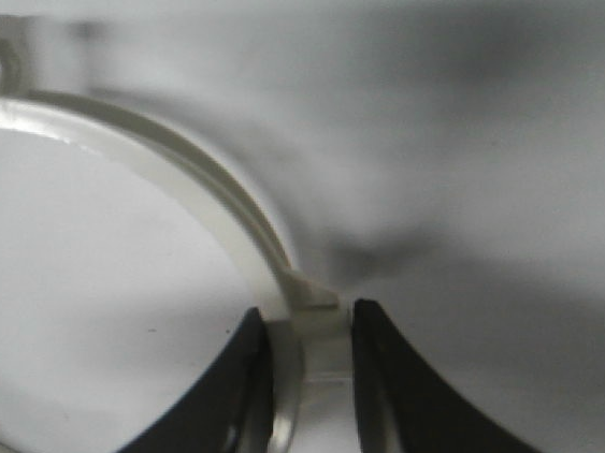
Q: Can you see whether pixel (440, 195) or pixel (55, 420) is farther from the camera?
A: pixel (55, 420)
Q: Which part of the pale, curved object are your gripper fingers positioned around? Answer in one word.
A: Rim
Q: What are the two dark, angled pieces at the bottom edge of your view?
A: Your gripper's fingers
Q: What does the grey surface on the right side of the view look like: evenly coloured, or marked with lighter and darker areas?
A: It is marked with soft, blurry lighter and darker grey areas.
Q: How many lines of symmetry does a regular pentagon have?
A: A regular pentagon has five lines of symmetry.
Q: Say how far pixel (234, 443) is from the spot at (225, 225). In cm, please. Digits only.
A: 4.7
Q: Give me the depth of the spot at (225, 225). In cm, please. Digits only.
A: 10.6
